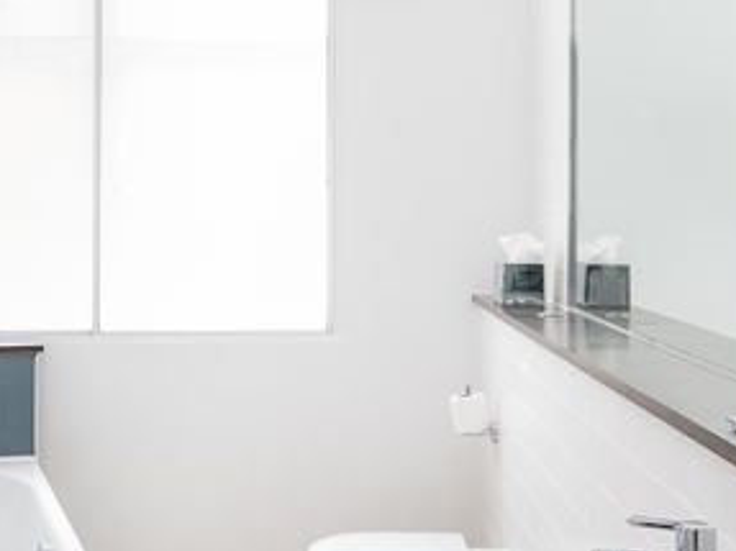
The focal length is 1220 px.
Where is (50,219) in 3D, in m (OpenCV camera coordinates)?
(-1.02, -0.18, 3.81)

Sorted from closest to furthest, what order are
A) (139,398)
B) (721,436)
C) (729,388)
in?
(721,436) < (729,388) < (139,398)

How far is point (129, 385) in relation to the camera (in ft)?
12.5

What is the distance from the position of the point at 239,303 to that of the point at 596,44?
1.36m

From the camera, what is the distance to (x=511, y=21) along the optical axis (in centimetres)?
399

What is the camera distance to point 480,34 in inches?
157

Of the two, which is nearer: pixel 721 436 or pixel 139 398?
pixel 721 436

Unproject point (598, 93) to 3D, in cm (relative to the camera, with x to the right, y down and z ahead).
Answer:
(59, -48, 334)

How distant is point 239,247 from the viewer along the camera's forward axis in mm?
3951

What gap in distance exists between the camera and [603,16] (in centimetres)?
328

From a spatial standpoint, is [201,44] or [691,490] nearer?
[691,490]

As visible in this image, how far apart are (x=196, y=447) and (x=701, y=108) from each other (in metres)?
1.93

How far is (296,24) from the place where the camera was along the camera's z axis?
12.9 feet

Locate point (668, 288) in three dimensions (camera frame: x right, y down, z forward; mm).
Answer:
(645, 26, 2852)

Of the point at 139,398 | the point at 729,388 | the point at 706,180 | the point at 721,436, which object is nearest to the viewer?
the point at 721,436

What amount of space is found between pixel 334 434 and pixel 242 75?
119cm

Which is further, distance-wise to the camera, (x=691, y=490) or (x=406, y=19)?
(x=406, y=19)

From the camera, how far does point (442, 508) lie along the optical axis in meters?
4.00

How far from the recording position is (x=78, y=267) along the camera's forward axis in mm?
3835

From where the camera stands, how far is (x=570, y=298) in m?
3.52

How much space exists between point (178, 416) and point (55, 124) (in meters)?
1.01

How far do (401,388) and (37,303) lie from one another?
120 centimetres

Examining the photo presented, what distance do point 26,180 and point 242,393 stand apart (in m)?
0.97
